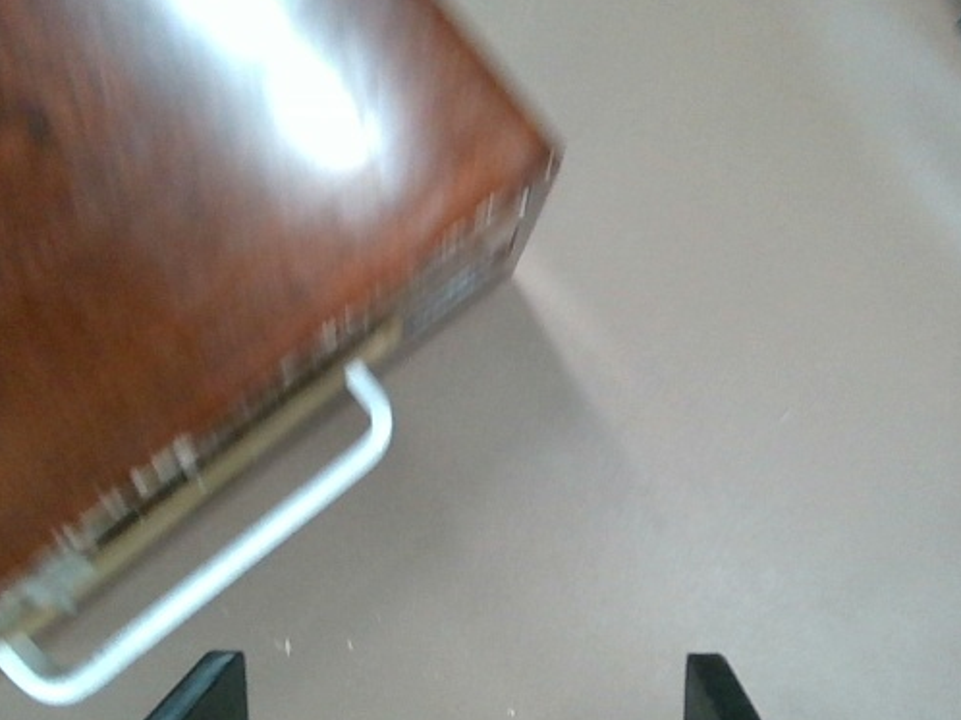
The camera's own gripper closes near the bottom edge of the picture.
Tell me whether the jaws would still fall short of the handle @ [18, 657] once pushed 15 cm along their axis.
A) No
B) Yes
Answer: A
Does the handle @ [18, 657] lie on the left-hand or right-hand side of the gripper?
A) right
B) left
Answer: B
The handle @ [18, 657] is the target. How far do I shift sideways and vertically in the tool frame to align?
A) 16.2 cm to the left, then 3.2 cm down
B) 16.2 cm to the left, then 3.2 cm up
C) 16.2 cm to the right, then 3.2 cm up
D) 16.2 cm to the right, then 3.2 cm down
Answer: A
